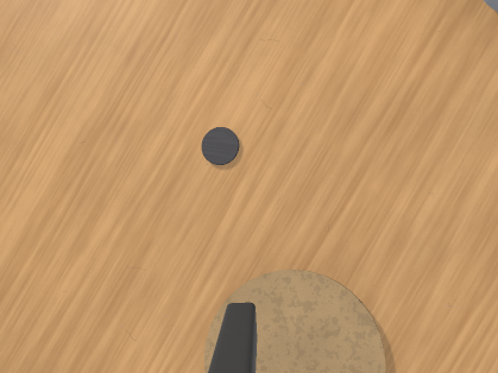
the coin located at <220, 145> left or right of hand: left
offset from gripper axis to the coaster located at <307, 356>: left by 0.9 cm, down by 11.1 cm
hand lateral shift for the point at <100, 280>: left by 13.4 cm
